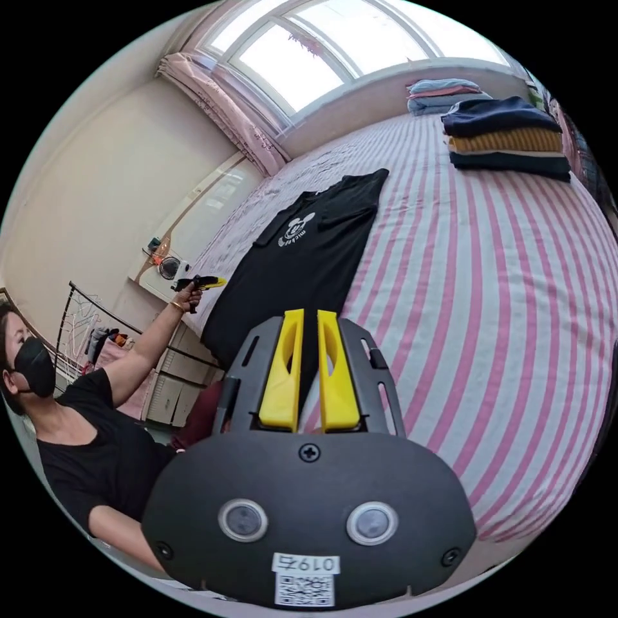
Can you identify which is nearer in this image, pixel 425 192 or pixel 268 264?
pixel 425 192

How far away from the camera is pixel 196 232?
1.674m

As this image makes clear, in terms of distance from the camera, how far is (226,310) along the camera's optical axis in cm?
61.1

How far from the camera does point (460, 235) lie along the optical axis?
22.7 cm

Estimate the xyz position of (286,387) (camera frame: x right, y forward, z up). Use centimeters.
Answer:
(-1.0, 7.0, -3.1)

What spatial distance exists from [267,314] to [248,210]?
155.4 cm

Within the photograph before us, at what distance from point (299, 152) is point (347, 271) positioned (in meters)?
2.451

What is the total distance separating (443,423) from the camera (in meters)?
0.142

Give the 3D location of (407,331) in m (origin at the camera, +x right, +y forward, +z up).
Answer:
(0.131, 0.224, -0.025)

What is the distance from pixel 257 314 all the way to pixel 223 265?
0.794 meters

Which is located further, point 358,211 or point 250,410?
point 358,211

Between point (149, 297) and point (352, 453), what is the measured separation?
2.297 m

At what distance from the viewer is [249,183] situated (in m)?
1.965

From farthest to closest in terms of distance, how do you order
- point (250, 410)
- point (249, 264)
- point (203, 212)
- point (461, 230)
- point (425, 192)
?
point (203, 212) → point (249, 264) → point (425, 192) → point (461, 230) → point (250, 410)

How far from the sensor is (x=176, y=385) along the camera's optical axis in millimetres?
1402

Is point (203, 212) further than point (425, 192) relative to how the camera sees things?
Yes

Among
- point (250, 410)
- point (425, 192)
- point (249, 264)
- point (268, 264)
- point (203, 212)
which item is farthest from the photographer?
point (203, 212)

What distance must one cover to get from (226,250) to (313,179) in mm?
777

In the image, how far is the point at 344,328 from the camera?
0.101 m

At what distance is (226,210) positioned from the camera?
1.852 meters

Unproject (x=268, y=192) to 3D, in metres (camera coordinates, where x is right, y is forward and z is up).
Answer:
(-0.406, 1.474, 1.143)

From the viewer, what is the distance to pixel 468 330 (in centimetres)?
16.9

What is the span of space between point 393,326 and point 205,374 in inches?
76.55
